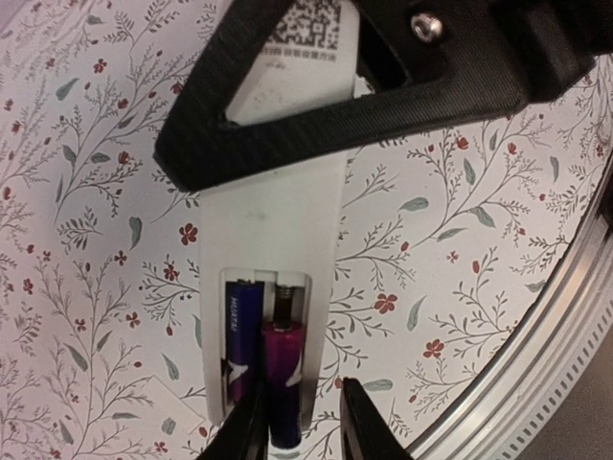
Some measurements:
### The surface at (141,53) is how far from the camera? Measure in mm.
Approximately 259 mm.

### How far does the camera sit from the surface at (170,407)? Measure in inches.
Estimated at 9.7 in.

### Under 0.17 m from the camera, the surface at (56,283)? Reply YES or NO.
NO.

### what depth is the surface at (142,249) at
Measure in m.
Maybe 0.252 m.

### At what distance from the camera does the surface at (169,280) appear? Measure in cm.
Somewhere near 25.2 cm.

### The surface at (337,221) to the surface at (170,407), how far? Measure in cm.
Around 26.9 cm.

